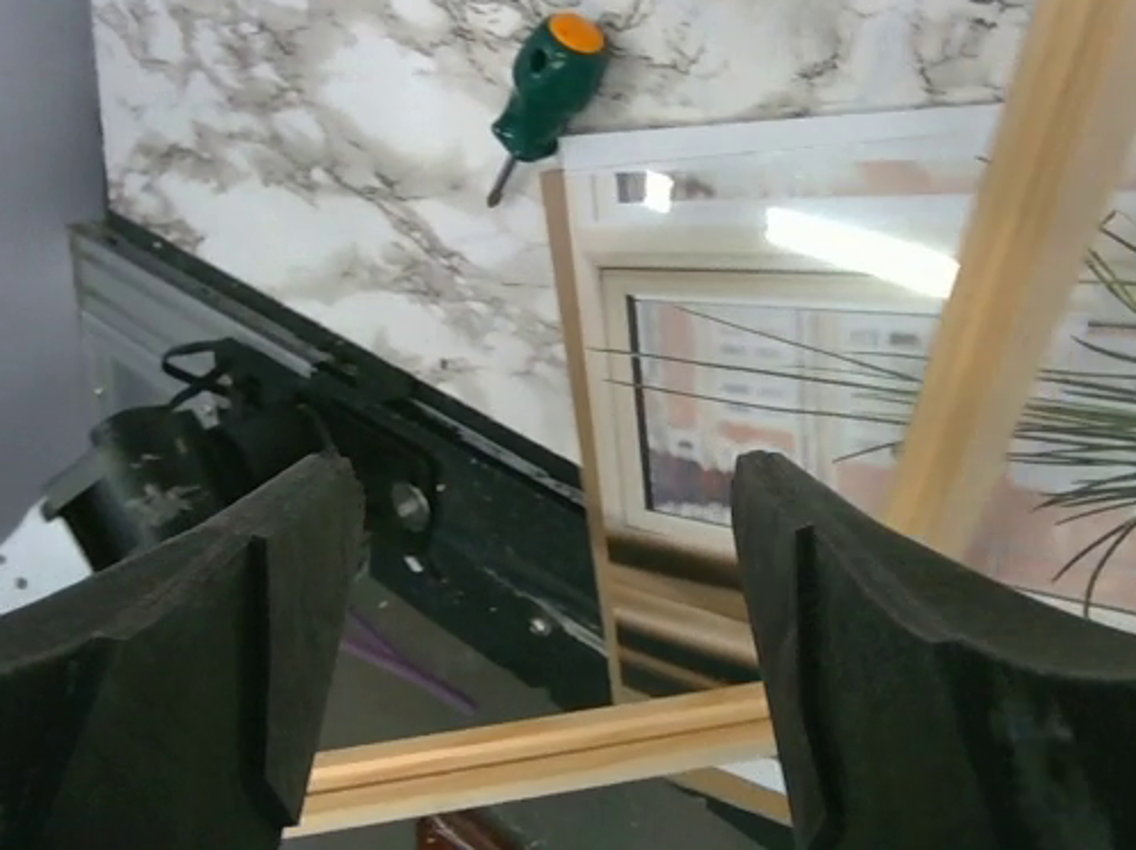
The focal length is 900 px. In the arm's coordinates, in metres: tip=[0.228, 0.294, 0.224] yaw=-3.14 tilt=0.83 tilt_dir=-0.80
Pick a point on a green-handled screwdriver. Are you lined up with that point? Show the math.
Green-handled screwdriver: pixel (558, 67)
Spot straight below the gripper: (927, 263)
Offset right in the picture: about -0.133 m
Offset up in the picture: about 0.065 m
Picture right, in the arm's axes = (cos(yaw), sin(yaw)) = (cos(-3.14), sin(-3.14)) = (-1.000, -0.002)
Picture up, in the arm's axes = (-sin(yaw), cos(yaw)) = (0.002, -1.000)
Move = offset right * picture right + offset up * picture up = -0.133 * (-1.000, -0.002) + 0.065 * (0.002, -1.000) = (0.133, -0.065) m
Goal = tip + move = (0.228, 0.294) + (0.133, -0.065) = (0.361, 0.229) m
Length of the move = sqrt(0.133^2 + (-0.065)^2) = 0.148 m
Lined up (within 0.02 m)? 0.148 >= 0.02, so no
